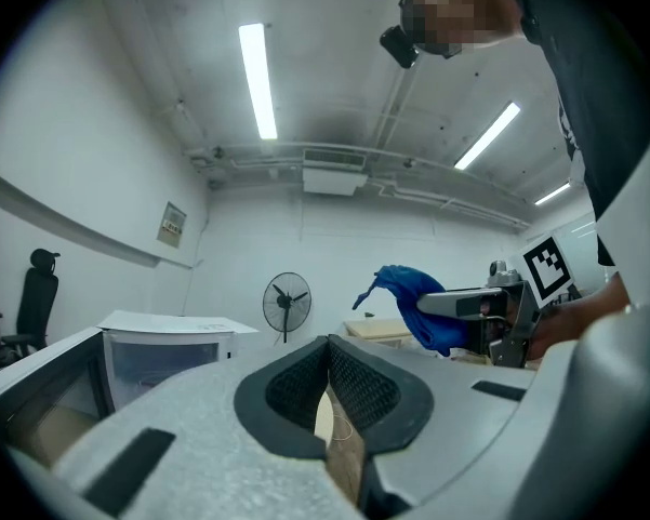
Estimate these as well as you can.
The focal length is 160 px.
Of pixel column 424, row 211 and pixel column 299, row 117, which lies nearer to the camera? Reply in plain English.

pixel column 299, row 117

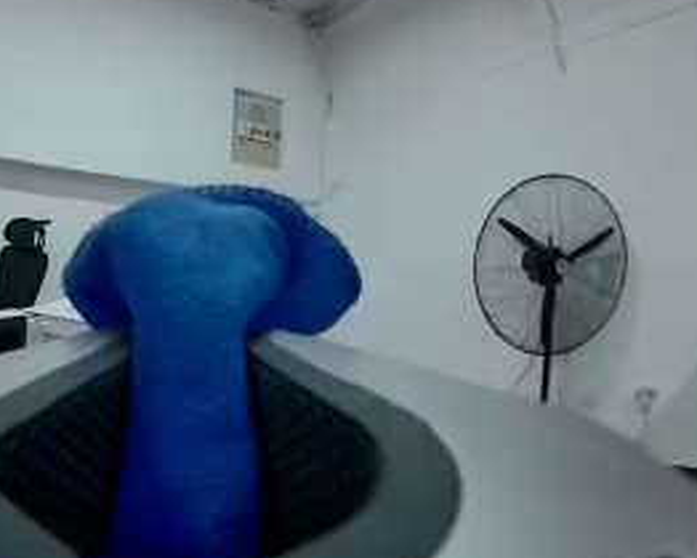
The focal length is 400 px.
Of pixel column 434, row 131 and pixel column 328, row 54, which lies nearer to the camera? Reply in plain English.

pixel column 434, row 131

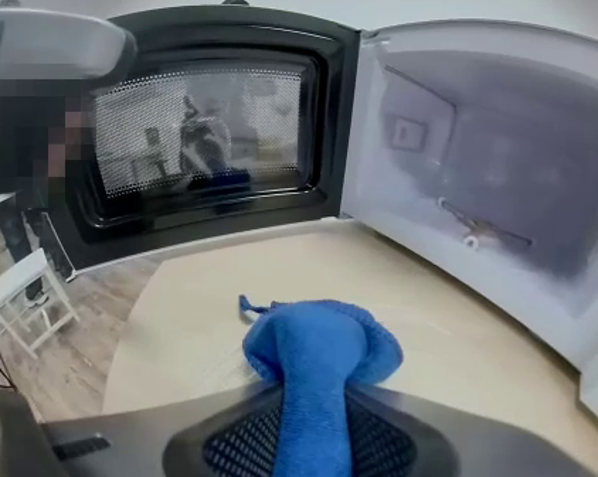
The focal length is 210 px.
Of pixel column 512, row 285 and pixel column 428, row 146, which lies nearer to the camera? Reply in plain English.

pixel column 512, row 285

